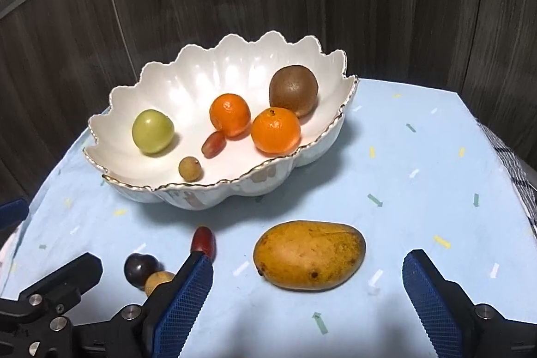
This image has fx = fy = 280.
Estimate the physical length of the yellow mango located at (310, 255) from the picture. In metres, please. 0.073
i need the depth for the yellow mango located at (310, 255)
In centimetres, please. 16.9
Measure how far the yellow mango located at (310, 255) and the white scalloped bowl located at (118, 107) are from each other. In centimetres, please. 28.4
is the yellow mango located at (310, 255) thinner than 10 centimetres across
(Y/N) Y
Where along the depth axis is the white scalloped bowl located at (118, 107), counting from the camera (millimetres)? 279
